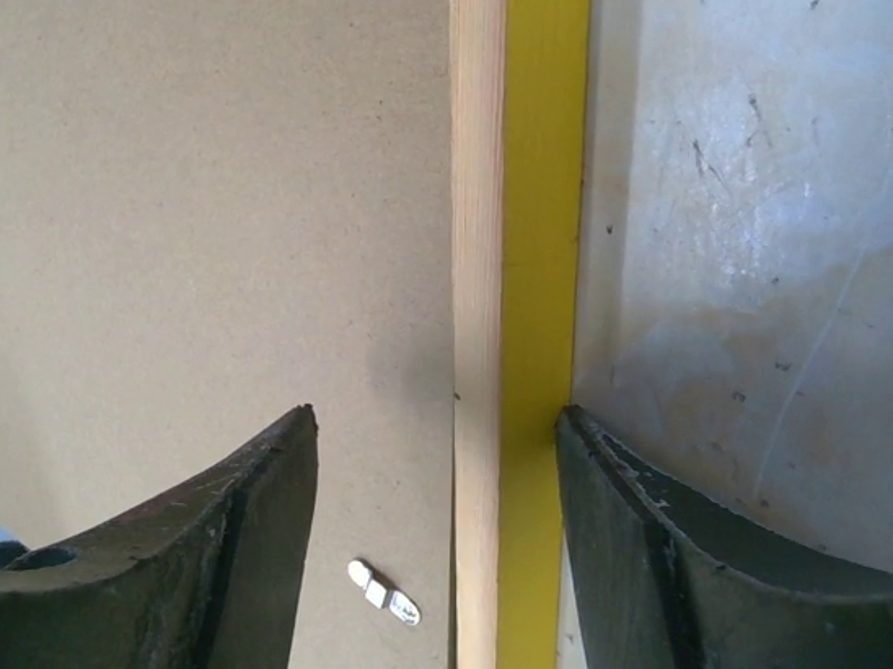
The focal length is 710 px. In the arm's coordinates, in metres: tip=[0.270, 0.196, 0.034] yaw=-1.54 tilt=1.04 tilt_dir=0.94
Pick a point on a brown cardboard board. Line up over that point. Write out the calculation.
Brown cardboard board: pixel (160, 93)
Spot straight below the gripper: (444, 420)
Error right in the picture: about -0.111 m
Error up in the picture: about 0.066 m
Picture right, in the arm's axes = (cos(yaw), sin(yaw)) = (cos(-1.54), sin(-1.54)) = (0.031, -1.000)
Picture up, in the arm's axes = (-sin(yaw), cos(yaw)) = (1.000, 0.031)
Move = error right * picture right + error up * picture up = -0.111 * (0.031, -1.000) + 0.066 * (1.000, 0.031) = (0.063, 0.113) m
Goal = tip + move = (0.270, 0.196) + (0.063, 0.113) = (0.333, 0.309) m
Length of the move = sqrt(0.063^2 + 0.113^2) = 0.129 m
Lined up to begin with (within 0.02 m)? 0.129 >= 0.02, so no
